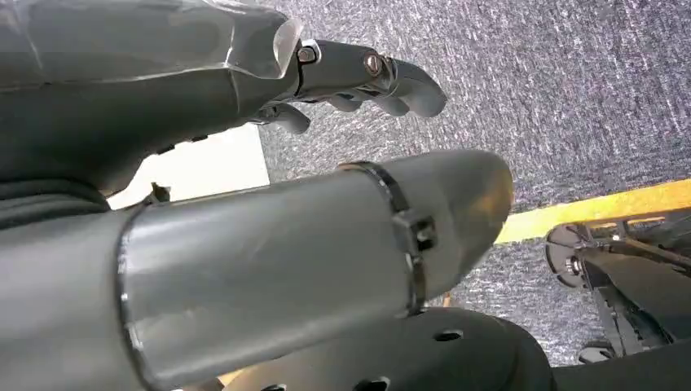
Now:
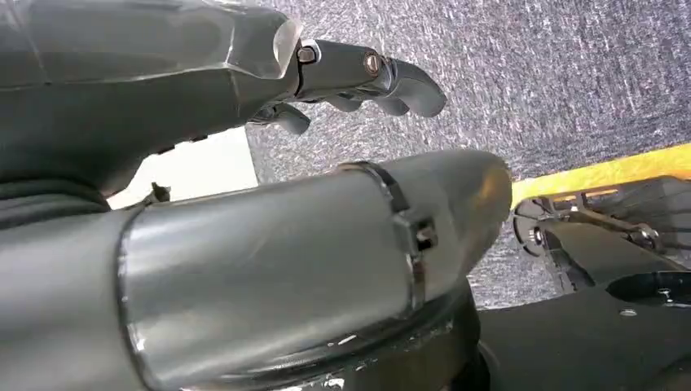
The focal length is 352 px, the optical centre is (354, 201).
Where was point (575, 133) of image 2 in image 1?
[612, 156]
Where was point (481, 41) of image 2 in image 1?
[507, 62]
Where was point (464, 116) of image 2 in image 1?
[489, 139]
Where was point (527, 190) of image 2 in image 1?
[560, 216]
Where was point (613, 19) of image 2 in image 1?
[651, 38]
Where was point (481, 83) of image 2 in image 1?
[508, 104]
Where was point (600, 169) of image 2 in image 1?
[643, 195]
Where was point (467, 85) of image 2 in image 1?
[492, 107]
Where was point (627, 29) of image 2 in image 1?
[667, 47]
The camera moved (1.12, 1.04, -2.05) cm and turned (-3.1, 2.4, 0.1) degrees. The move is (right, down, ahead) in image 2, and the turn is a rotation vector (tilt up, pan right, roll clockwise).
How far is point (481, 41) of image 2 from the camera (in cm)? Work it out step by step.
In image 1: (507, 62)
Lens distortion: small
Corrected for the turn = (507, 62) rotated by (3.1, -2.4, -0.1) degrees = (493, 42)
Disparity in x = 493 - 481 = 12 px
Pixels from centre = 493 - 354 = 139 px
Depth = (focal length · move right - pixels from centre · move ahead) / disparity = (352 · 1.12 - 139 · (-2.05)) / 12 = (394.24 - (-284.95)) / 12 = 679.19 / 12 = 56.6 cm
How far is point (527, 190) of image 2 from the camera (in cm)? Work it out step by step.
In image 1: (560, 216)
Lens distortion: small
Corrected for the turn = (560, 216) rotated by (3.1, -2.4, -0.1) degrees = (541, 196)
Disparity in x = 541 - 527 = 14 px
Pixels from centre = 541 - 354 = 187 px
Depth = (focal length · move right - pixels from centre · move ahead) / disparity = (352 · 1.12 - 187 · (-2.05)) / 14 = (394.24 - (-383.35)) / 14 = 777.59 / 14 = 55.5 cm
